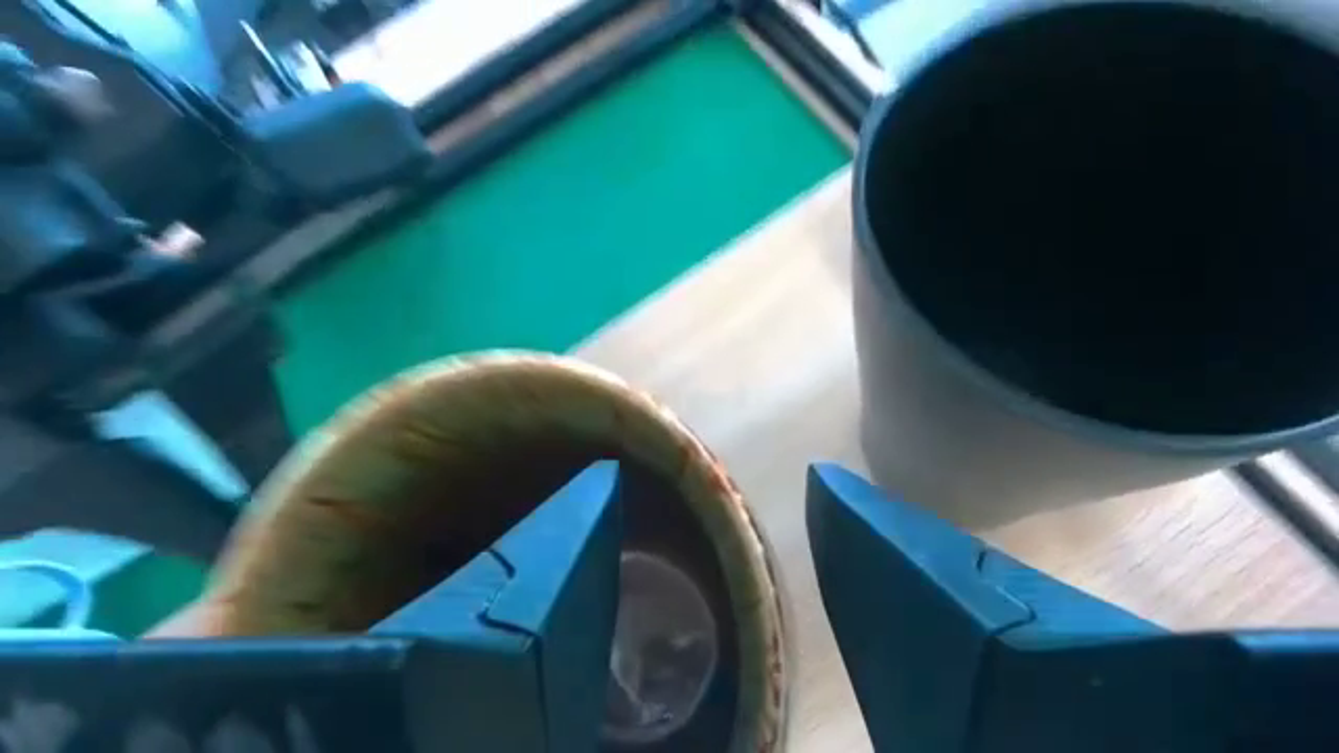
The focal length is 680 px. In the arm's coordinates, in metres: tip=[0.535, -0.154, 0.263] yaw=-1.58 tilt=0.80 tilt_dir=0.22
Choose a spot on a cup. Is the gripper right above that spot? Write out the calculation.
Cup: at (327, 519)
Going straight down, the gripper lands at: (787, 584)
Gap right in the image ≈ -0.077 m
Gap up in the image ≈ -0.001 m
Image right, in the arm's axes = (cos(yaw), sin(yaw)) = (cos(-1.58), sin(-1.58)) = (-0.009, -1.000)
Image up, in the arm's axes = (-sin(yaw), cos(yaw)) = (1.000, -0.009)
Move = gap right · image right + gap up · image up = -0.077 · (-0.009, -1.000) + (-0.001) · (1.000, -0.009) = (0.000, 0.077) m
Target = tip + move = (0.535, -0.154) + (0.000, 0.077) = (0.535, -0.077) m
Length of the move = √(0.000² + 0.077²) = 0.077 m
Lined up (within 0.02 m)? 0.077 ≥ 0.02, so no
